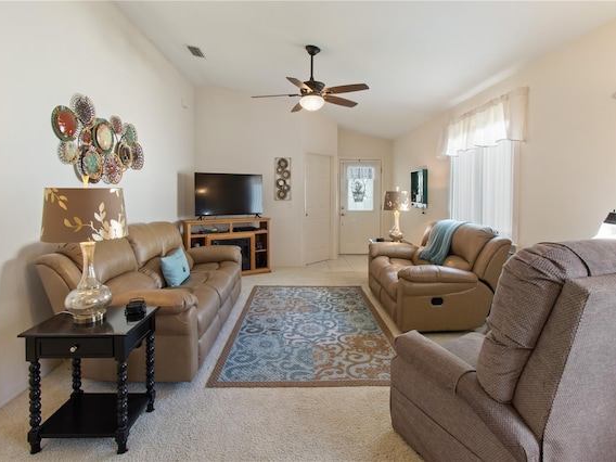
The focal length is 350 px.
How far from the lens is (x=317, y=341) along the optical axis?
3037mm

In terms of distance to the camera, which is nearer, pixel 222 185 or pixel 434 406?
pixel 434 406

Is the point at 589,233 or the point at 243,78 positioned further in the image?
the point at 243,78

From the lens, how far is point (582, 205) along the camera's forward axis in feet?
9.10

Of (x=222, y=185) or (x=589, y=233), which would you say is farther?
(x=222, y=185)

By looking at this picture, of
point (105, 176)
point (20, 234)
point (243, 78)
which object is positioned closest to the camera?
point (20, 234)

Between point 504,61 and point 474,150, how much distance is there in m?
1.27

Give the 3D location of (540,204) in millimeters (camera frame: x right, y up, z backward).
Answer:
(2153, 247, -3238)

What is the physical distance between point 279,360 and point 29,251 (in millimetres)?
1928

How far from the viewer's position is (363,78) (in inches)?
170

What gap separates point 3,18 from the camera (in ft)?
6.99

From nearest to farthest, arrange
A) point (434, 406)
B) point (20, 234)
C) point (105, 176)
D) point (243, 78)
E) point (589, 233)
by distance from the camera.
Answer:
point (434, 406)
point (20, 234)
point (589, 233)
point (105, 176)
point (243, 78)

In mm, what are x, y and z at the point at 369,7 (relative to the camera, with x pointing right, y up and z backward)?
(483, 1768, -2738)

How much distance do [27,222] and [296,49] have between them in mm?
3026

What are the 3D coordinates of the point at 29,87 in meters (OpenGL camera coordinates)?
(-1.90, 0.98, -2.34)

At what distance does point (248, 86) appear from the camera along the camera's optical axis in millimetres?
5516

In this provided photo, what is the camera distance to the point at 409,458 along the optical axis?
168 centimetres

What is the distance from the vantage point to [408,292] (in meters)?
3.14

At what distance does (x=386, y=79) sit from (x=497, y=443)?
3.95m

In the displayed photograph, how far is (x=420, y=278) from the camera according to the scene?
3.12 metres

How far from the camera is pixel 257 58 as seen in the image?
14.0 feet

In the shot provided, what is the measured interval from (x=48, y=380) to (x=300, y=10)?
3461 millimetres

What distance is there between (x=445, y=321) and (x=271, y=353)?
1595mm
